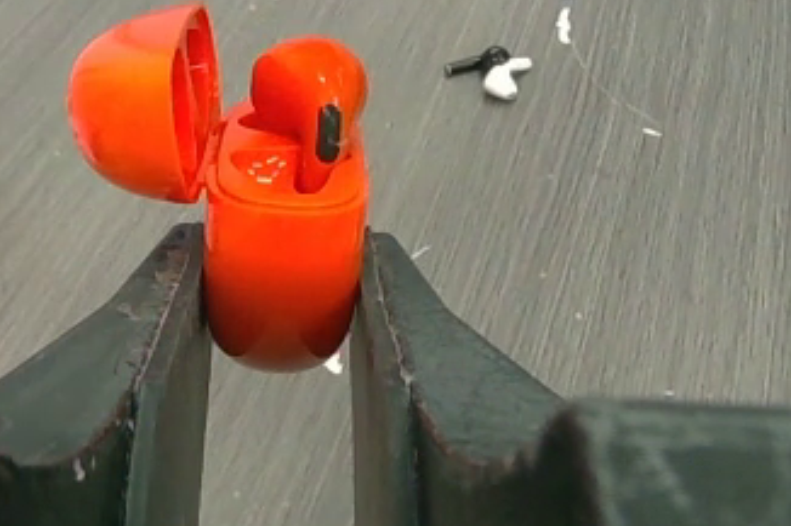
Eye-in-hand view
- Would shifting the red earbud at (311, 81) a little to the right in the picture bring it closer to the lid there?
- No
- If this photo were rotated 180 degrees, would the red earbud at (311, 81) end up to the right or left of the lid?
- Left
